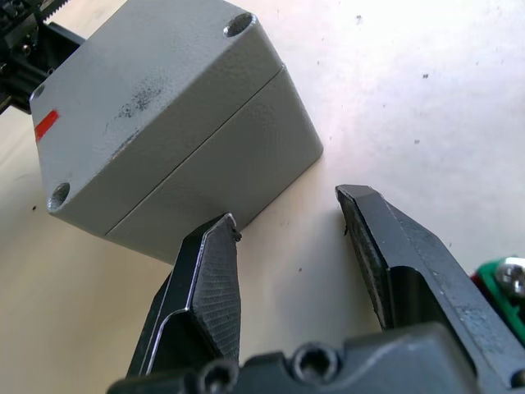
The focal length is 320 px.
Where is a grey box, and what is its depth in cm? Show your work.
Pixel: (183, 127)
Edge pixels: (69, 222), (266, 38)
Apparent size = √((266 − 69)² + (222 − 38)²) = 270 px
Physical size ≈ 6.8 cm
Distance = focal length × physical size ÷ apparent size = 320 × 6.8 ÷ 270 = 8.1 cm
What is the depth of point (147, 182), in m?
0.085
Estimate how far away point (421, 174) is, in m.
0.102
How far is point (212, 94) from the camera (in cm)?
8.0
